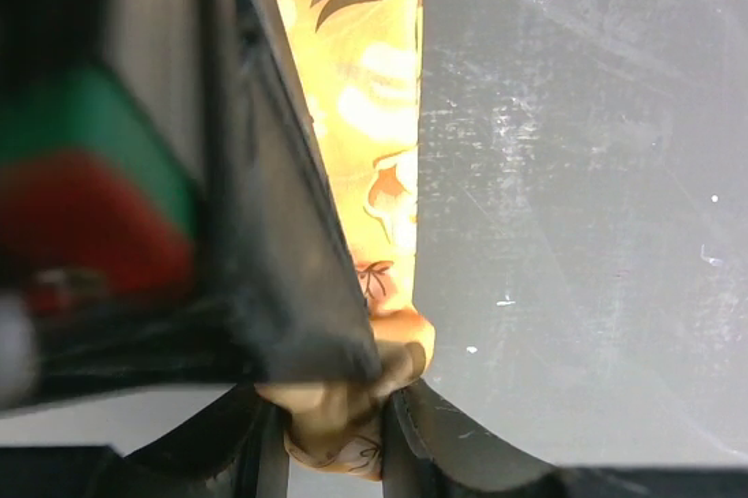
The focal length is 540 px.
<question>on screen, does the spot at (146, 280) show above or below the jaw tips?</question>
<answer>Above.</answer>
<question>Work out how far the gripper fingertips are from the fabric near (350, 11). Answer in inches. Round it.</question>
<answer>3 inches.</answer>
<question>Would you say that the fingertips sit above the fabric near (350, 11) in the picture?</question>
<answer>No.</answer>
